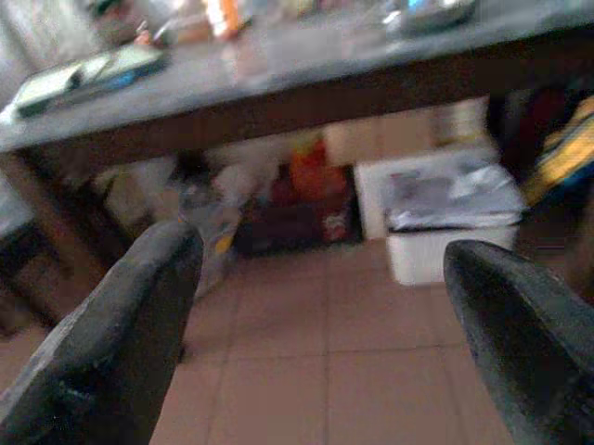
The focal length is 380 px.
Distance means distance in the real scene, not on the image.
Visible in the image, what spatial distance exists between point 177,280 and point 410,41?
1.587 ft

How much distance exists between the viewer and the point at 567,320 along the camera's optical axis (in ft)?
0.21

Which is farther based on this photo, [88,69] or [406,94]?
[88,69]

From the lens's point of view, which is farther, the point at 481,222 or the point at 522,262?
the point at 481,222

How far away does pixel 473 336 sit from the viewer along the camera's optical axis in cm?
8.6

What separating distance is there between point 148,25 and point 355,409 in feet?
3.44

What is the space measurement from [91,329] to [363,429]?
893 millimetres

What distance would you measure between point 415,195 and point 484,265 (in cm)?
93.4

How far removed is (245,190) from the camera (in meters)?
1.21

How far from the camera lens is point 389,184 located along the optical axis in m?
1.04

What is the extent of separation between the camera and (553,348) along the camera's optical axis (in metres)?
0.06

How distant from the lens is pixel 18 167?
64.7 centimetres

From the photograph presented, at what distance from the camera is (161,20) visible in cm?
90.5

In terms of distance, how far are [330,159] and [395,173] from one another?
188mm

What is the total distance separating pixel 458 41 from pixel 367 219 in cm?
74.8

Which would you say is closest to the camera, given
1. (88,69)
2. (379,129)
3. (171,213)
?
(88,69)

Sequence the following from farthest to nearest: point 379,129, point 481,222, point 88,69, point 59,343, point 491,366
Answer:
point 379,129
point 481,222
point 88,69
point 491,366
point 59,343

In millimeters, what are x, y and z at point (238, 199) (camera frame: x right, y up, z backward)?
(-185, 72, -1199)

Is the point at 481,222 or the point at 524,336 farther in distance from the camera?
the point at 481,222

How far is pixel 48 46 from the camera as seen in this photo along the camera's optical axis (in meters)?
1.11

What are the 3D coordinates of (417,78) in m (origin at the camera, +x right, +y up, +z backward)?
(0.158, 0.188, -0.486)

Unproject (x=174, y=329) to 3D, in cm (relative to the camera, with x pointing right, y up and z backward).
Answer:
(-2.6, -2.3, -8.0)

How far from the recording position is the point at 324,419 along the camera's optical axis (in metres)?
0.85
